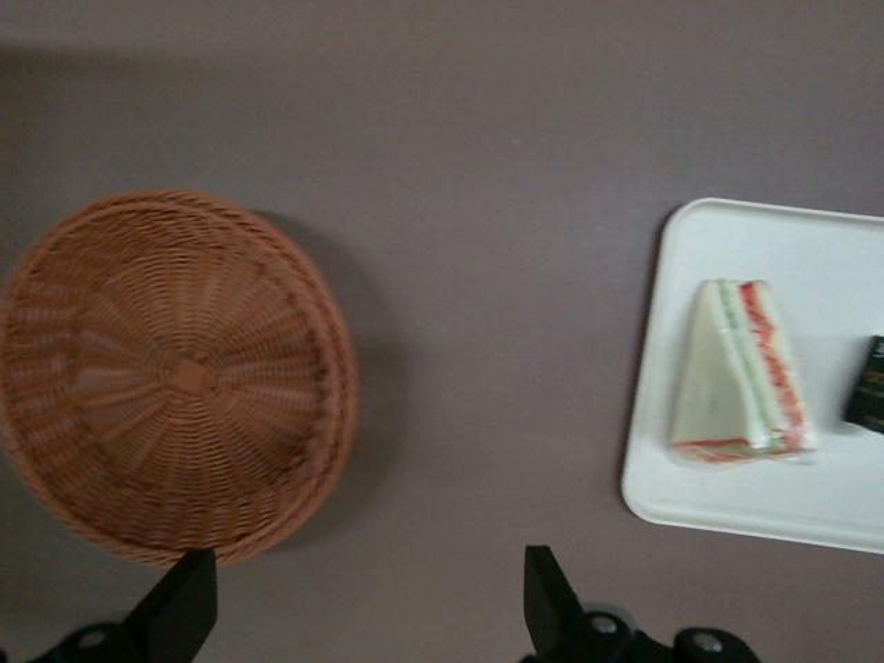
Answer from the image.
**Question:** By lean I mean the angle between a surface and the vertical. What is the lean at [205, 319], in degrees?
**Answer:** 88

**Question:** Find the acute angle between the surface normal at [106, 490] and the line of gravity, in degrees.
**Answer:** 50

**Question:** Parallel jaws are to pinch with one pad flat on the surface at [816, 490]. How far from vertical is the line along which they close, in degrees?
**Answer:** 0

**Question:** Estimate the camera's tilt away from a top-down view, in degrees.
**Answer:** 6

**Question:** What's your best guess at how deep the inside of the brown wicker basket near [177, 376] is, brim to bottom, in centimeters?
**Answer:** 4

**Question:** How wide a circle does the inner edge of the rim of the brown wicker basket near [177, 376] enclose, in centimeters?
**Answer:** 27

